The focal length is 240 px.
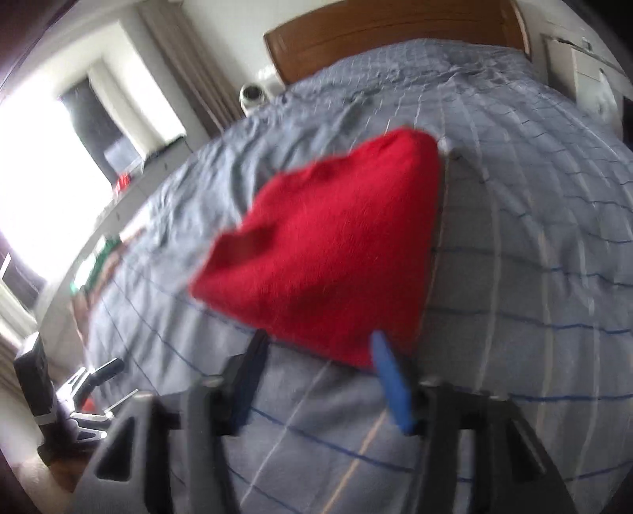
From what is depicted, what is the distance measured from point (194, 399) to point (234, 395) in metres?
0.01

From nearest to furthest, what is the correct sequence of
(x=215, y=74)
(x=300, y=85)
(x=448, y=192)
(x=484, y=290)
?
(x=484, y=290), (x=448, y=192), (x=300, y=85), (x=215, y=74)

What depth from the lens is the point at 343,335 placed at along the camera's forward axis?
5.02 inches

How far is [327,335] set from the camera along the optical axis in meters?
0.13

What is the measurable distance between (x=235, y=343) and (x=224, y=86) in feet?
7.96

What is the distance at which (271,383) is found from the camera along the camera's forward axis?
142 millimetres

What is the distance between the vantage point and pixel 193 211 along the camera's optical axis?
1.276ft

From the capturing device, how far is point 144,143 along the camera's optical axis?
1.77 metres

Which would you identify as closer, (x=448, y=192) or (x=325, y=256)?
(x=325, y=256)

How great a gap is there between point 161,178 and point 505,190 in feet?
7.05

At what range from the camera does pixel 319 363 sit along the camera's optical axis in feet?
0.46

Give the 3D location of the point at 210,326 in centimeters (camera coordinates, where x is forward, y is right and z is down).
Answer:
(19.5, -9.7, 4.9)

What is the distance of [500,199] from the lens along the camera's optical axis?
0.16 m

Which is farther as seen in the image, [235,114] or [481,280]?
[235,114]

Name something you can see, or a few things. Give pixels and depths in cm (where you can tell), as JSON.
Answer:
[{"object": "garment", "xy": [336, 245], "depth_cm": 14.6}, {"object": "nightstand", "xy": [586, 75]}]

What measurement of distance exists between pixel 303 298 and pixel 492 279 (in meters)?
0.12

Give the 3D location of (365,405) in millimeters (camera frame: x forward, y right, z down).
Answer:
(115, 25, 72)

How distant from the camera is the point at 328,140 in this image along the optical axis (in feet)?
1.18
